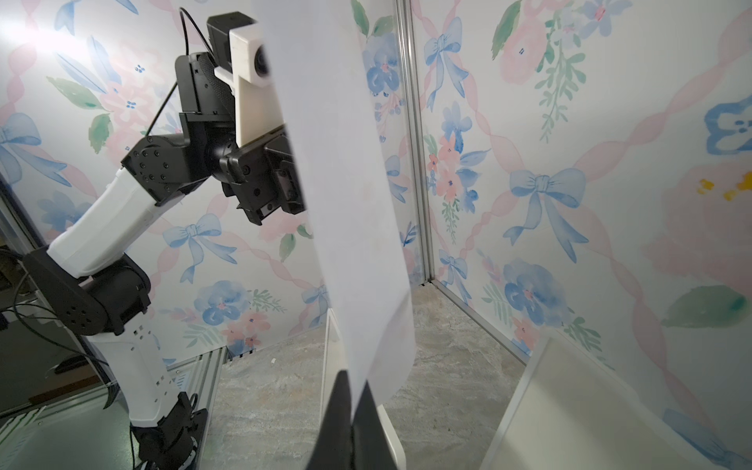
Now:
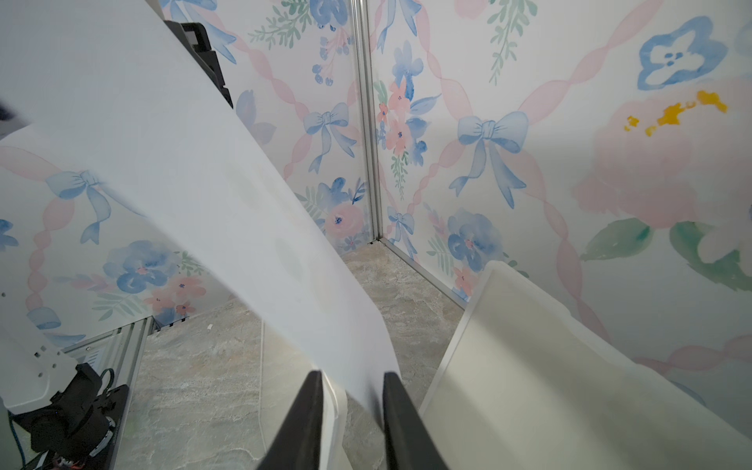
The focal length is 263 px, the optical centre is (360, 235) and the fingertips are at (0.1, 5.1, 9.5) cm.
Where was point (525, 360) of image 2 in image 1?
[592, 439]
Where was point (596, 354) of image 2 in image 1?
[670, 447]
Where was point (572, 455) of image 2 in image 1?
out of view
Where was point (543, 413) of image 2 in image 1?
out of view
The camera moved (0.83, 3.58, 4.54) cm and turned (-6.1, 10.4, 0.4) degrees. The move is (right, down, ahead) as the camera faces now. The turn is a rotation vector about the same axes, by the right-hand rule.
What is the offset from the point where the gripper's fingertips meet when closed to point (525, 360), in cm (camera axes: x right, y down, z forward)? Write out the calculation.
Same point in image 1: (592, 439)
Lens distortion: small
With the camera's turn undone = (592, 439) rotated by (6.1, -10.4, -0.4) degrees = (508, 376)
Shift in x = 508 - 525 = -17 px
Pixels from centre = 508 - 360 = 148 px
Depth = (focal length * move right - pixels from centre * move ahead) / shift = (263 * 0.83 - 148 * 4.54) / (-17) = (218.29 - 671.92) / (-17) = -453.63 / (-17) = 26.7 cm
Right of the camera: about 16.9 cm
Down from the camera: about 11.9 cm
From the fingertips = (right, down, depth) - fingertips = (16.9, 11.9, 26.7) - (0.1, 5.1, 9.5) = (16.8, 6.8, 17.2) cm
Would closing now pinch that exact spot? no
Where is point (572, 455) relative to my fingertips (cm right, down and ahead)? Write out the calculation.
Same point in image 1: out of view, so can't triangulate
Depth: about 22.4 cm
Right of the camera: about 18.2 cm
Down from the camera: about 17.5 cm
From the fingertips = (right, down, depth) - fingertips = (18.2, 17.5, 22.4) - (0.1, 5.1, 9.5) = (18.1, 12.4, 12.9) cm
Would closing now pinch that exact spot? no
